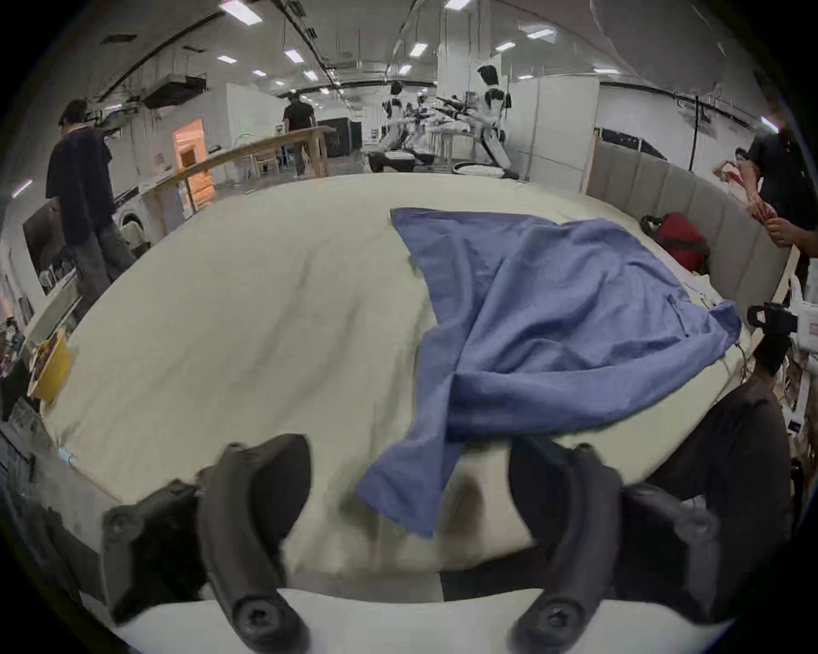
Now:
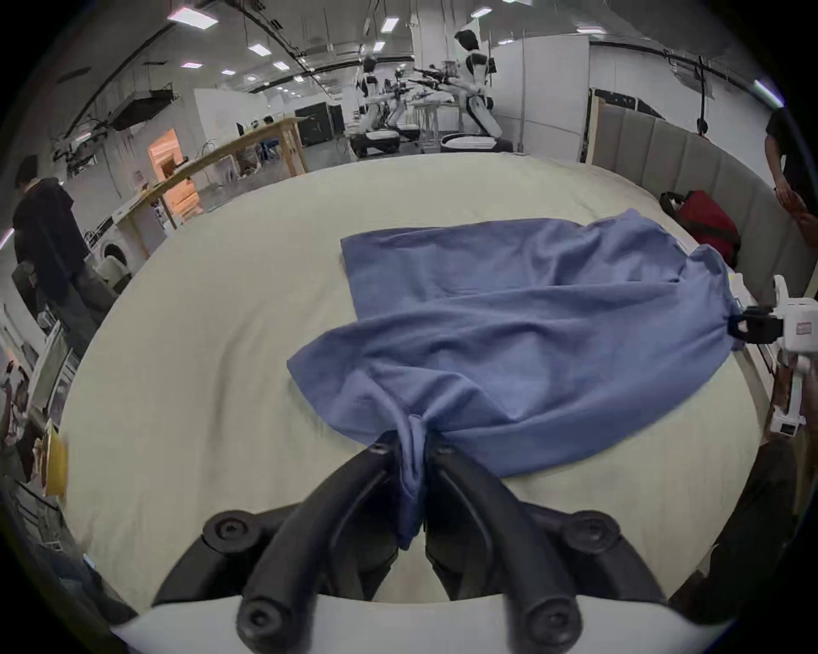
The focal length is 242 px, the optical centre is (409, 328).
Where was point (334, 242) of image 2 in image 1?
[382, 212]
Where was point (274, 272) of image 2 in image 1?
[336, 222]
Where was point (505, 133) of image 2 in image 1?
[514, 165]
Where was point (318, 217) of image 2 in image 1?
[364, 200]
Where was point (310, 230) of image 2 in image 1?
[360, 205]
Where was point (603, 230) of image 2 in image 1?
[573, 226]
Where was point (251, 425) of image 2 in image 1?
[334, 282]
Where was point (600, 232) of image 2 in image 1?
[570, 228]
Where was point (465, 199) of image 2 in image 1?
[476, 201]
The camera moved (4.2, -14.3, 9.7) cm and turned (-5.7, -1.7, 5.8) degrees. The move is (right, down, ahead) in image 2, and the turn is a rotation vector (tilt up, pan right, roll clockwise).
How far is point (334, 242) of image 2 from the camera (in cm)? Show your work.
Match in image 1: (382, 212)
Lens distortion: too large to triangulate
Estimated depth: about 32.4 cm
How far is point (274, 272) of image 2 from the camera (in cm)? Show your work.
Match in image 1: (336, 222)
Lens distortion: too large to triangulate
Estimated depth: about 29.2 cm
